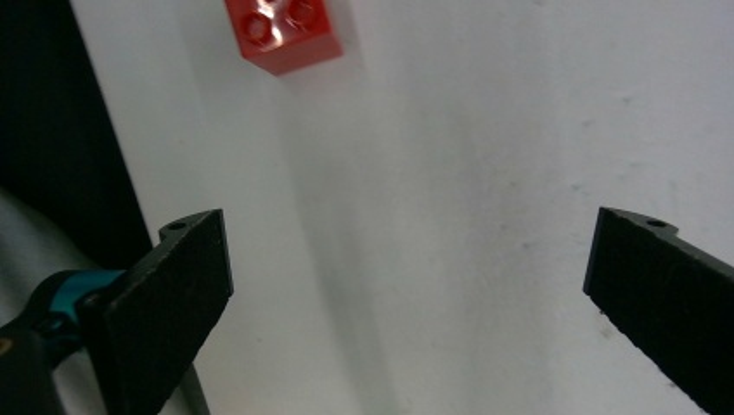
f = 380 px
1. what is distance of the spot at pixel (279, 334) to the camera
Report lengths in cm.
approx. 18.2 centimetres
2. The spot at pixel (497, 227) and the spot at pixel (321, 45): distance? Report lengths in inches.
approx. 4.3 inches
